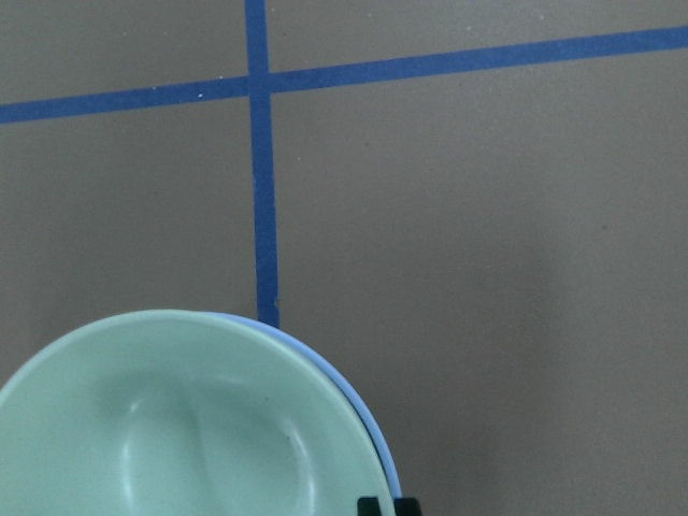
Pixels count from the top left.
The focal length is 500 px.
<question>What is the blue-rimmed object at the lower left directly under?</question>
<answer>It is directly under the pale green bowl.</answer>
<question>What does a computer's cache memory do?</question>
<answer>It keeps recently or often used data close at hand so the processor can reach it quickly.</answer>
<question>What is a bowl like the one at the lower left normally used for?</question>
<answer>It is normally used for holding or serving food.</answer>
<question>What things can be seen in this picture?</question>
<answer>Pale green bowl, blue rim beneath it, grey surface, blue lines, dark gripper tips</answer>
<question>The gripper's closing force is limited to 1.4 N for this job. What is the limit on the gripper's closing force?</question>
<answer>The closing force is limited to 1.4 N.</answer>
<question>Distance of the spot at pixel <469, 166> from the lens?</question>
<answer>22.5 cm</answer>
